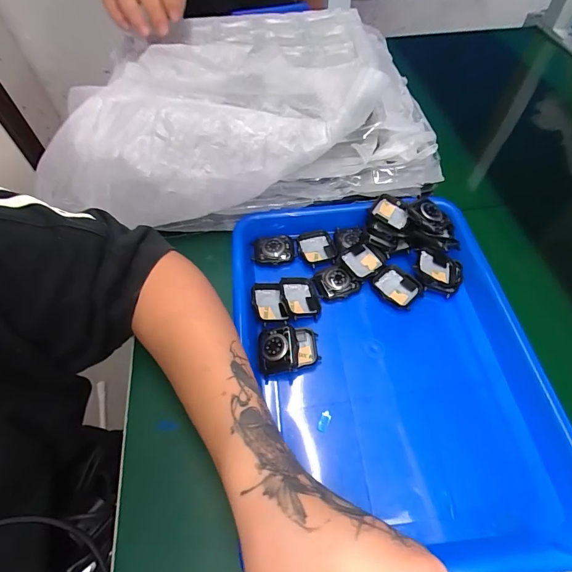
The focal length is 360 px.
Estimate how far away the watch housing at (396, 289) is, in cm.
36.6
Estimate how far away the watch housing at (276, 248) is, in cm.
40.9
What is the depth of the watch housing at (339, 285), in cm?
36.7
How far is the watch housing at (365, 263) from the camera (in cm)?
37.4
